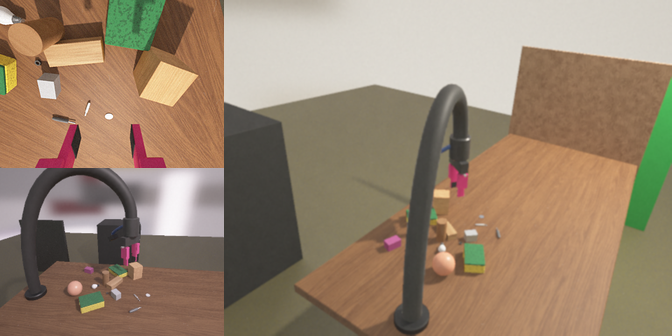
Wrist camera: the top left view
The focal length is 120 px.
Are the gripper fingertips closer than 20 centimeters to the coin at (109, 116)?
Yes.
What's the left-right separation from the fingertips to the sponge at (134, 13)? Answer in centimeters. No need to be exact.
4 right
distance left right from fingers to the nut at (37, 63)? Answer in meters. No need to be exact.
0.13 left
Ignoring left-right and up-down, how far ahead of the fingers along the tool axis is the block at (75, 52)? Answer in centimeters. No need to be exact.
10
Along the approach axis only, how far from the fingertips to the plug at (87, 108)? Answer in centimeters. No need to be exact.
12
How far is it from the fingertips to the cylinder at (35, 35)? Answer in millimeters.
127
